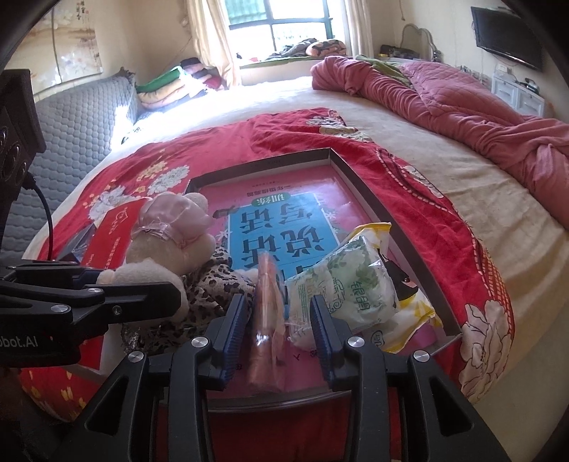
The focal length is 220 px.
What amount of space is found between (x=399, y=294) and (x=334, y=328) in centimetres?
7.5

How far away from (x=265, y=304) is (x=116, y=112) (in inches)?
66.30

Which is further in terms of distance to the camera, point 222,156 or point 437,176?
point 222,156

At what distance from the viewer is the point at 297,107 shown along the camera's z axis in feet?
2.148

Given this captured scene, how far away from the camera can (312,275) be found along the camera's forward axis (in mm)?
152

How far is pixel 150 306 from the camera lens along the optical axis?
0.304 ft

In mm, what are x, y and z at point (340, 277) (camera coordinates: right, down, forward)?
(37, 21, 132)

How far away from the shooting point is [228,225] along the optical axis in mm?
262

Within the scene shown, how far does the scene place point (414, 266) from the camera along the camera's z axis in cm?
16.2

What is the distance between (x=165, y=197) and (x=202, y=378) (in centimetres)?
11.9

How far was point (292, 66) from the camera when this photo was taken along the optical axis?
2.122 m

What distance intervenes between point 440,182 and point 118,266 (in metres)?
0.412

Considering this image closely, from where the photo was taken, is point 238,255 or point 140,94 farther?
point 140,94

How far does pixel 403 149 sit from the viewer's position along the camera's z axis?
0.360 meters

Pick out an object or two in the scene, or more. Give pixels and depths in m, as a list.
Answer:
- orange-pink packet (267, 320): 0.126 m
- flat book cover (285, 220): 0.252 m
- red floral bedspread (292, 135): 0.397 m
- shallow box (356, 181): 0.251 m

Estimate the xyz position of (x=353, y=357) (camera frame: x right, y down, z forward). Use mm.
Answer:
(27, 43, 71)

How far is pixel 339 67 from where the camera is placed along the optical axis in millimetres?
707

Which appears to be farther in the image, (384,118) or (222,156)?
(384,118)
